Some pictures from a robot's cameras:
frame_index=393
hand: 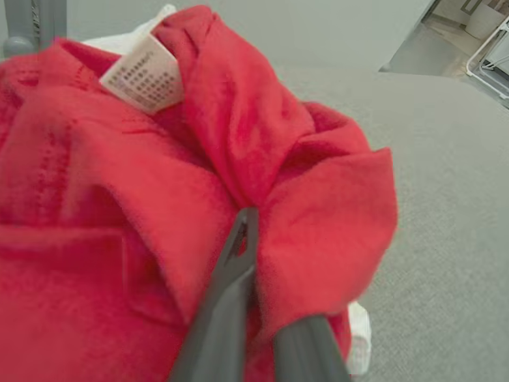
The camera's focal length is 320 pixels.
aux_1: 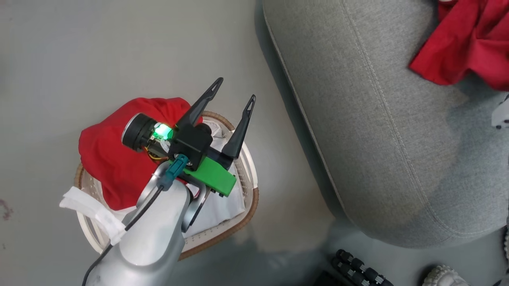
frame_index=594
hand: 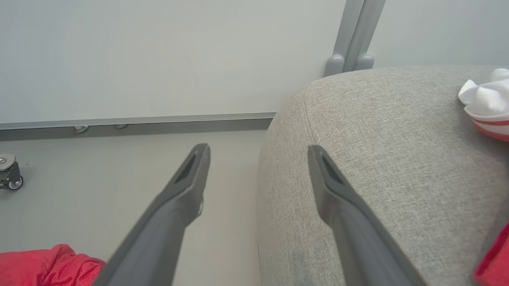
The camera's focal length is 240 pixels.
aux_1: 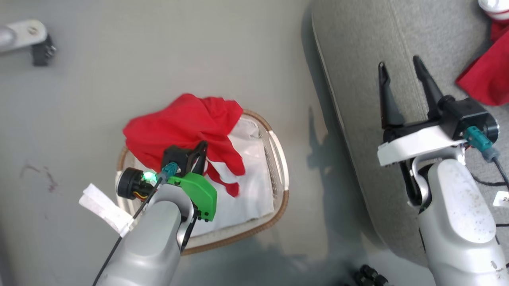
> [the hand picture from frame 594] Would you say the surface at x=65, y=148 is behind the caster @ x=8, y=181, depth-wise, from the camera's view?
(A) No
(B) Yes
B
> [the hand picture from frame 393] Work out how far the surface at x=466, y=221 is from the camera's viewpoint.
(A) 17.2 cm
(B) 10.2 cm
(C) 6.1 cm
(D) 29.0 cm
D
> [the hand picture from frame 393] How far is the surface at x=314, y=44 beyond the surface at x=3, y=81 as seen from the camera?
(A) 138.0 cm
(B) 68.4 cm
B
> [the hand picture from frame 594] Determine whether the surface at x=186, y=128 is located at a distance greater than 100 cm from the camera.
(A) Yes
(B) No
B
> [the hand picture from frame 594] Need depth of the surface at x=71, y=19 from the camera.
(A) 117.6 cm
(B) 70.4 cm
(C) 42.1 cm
C
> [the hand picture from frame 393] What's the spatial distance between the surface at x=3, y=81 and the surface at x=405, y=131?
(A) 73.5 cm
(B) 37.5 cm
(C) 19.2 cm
B
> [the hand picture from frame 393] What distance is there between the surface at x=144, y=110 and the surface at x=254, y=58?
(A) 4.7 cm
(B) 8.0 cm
A
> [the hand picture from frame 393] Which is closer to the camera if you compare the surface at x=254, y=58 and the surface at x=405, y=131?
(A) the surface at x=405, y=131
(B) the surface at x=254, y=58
B
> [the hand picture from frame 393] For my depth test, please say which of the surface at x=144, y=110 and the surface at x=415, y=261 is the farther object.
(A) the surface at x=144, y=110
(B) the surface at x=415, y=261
B
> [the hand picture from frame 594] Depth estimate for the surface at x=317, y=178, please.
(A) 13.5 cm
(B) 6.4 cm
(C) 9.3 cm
C
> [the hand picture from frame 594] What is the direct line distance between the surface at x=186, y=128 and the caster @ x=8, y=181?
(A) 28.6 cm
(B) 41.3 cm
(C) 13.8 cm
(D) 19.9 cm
B
